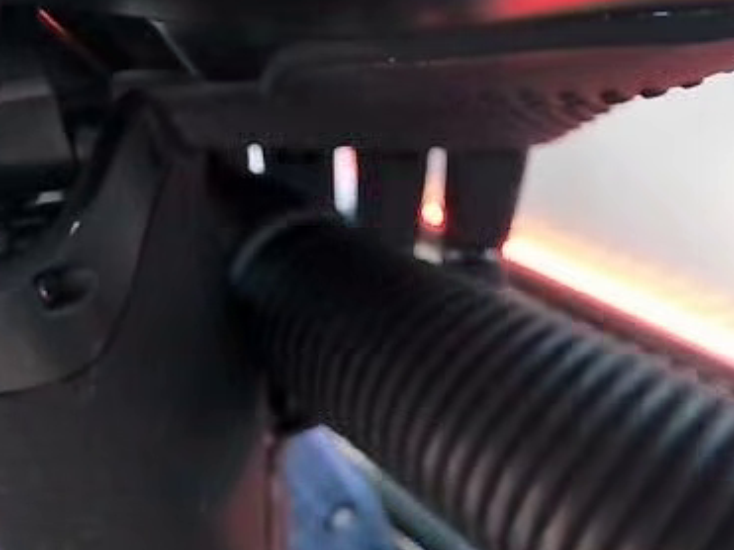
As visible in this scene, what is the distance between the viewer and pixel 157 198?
0.199 ft

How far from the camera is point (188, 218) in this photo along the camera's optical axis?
0.215ft

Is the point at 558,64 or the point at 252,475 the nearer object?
the point at 558,64

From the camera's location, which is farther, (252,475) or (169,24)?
(252,475)

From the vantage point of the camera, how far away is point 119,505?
66 mm

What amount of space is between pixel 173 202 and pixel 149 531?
40 mm

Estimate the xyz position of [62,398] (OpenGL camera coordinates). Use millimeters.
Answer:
(-31, -12, -57)

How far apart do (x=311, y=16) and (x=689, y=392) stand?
0.128 feet

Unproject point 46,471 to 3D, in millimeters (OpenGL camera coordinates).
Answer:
(-36, -22, -62)

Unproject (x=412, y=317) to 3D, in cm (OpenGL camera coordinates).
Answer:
(0.4, -0.4, -6.0)

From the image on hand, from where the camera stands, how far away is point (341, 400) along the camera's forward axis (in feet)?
0.214

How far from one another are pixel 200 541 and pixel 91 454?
0.067ft

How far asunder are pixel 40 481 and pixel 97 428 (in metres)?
0.010

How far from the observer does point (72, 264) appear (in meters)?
0.053

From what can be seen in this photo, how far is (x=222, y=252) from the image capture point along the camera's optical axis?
73 millimetres

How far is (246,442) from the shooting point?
3.14 inches

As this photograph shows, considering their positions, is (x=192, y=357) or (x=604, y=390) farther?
(x=192, y=357)

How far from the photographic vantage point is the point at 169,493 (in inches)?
2.70

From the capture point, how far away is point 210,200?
0.071 meters

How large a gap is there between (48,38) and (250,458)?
5.5cm

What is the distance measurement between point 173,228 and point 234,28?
22 millimetres
